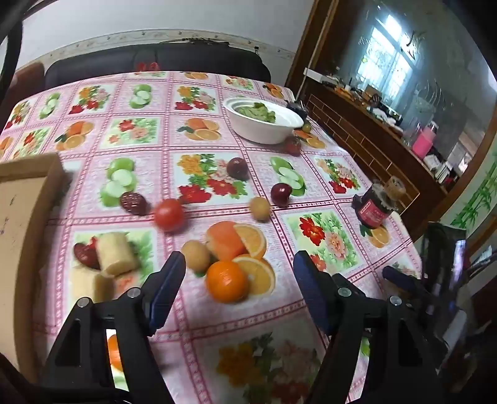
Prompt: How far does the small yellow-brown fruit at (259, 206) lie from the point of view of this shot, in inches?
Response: Around 7.4 inches.

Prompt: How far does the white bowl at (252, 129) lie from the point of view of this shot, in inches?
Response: Around 10.0 inches.

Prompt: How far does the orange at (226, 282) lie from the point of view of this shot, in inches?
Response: Around 4.9 inches.

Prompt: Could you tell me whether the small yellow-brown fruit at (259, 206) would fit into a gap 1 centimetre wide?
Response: No.

